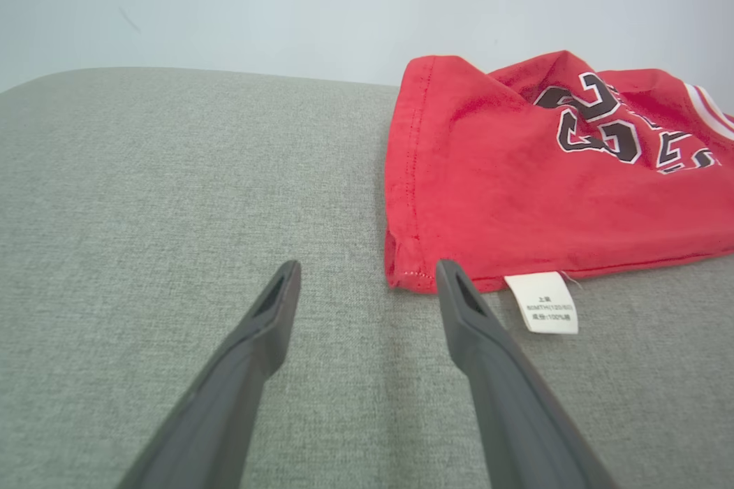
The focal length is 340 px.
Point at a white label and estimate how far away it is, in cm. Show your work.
Location: (540, 287)
Edge pixels: (531, 273), (559, 333)
Size in pixels = √((559 - 531)² + (333 - 273)²) = 66 px
Physical size ≈ 2.9 cm
Depth = focal length · physical size / size in pixels = 340 · 2.9 / 66 = 14.9 cm
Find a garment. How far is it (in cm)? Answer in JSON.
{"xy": [574, 170], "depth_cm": 23.0}
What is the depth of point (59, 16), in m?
0.433
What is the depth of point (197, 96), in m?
0.275
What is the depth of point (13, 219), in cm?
15.9
